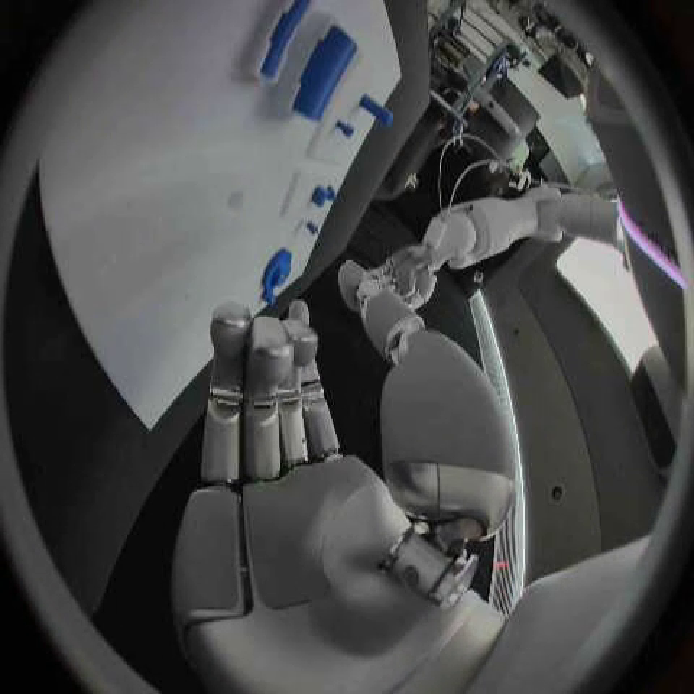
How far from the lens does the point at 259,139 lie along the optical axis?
10.9 cm

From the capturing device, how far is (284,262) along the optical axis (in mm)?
279

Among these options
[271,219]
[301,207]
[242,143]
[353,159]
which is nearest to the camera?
[242,143]

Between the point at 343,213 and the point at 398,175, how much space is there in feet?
3.276

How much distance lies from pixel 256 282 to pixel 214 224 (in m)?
0.137

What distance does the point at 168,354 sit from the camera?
14.6 cm

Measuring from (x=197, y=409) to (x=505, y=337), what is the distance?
2.715m

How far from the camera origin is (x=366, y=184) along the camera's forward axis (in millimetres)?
470

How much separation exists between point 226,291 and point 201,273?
55mm

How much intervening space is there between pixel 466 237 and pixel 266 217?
37.4 centimetres

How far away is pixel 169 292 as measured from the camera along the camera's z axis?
0.376 ft

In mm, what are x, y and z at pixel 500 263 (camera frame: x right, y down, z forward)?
(2375, -987, 2233)

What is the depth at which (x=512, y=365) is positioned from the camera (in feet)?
5.333

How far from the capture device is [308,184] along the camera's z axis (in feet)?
0.710

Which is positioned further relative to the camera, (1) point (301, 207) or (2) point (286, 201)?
(1) point (301, 207)

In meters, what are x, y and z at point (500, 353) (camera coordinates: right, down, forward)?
(1.905, 0.071, 1.872)

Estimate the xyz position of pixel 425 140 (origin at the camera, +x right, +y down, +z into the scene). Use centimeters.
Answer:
(54.0, -106.3, 91.8)

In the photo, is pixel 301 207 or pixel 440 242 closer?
pixel 301 207

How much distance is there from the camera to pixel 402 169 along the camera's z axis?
3.539 ft

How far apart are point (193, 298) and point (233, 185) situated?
8.9 centimetres

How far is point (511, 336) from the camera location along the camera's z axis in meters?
1.797

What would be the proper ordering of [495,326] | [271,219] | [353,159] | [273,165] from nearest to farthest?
1. [273,165]
2. [271,219]
3. [353,159]
4. [495,326]

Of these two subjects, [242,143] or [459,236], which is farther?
[459,236]
